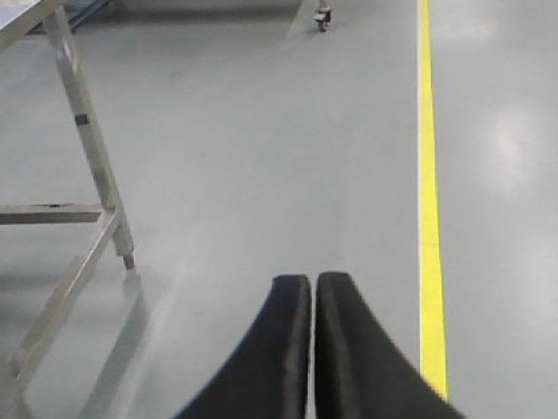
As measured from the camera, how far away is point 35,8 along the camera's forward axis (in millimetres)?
1285

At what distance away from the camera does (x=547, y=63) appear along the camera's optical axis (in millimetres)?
2612

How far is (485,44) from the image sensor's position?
2.827 metres

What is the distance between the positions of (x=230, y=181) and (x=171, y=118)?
1.840ft

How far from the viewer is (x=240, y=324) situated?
1607 millimetres

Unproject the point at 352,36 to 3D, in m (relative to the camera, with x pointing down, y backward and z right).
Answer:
(-0.818, -3.071, 0.349)

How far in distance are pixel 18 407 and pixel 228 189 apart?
956mm

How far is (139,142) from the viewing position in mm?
2419

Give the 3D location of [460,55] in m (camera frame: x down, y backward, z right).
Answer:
(-0.657, -2.759, 0.778)

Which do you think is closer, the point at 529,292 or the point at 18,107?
the point at 529,292

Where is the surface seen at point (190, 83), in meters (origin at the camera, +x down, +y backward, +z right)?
(-0.537, -2.813, -0.376)

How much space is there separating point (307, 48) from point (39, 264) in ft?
5.315

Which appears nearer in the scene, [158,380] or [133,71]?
[158,380]

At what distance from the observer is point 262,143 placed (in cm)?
231.4

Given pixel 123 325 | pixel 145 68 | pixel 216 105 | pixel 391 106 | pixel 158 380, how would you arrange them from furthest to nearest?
pixel 145 68, pixel 216 105, pixel 391 106, pixel 123 325, pixel 158 380

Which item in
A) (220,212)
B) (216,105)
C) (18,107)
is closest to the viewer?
(220,212)

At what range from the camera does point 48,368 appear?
1.564 meters

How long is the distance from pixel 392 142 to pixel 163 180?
0.775 meters

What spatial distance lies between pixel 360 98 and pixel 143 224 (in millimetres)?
1009

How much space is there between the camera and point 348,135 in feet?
7.523

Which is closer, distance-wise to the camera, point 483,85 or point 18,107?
point 483,85

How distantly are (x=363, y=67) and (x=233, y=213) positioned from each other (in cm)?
110.2

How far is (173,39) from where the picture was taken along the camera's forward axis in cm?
328.1
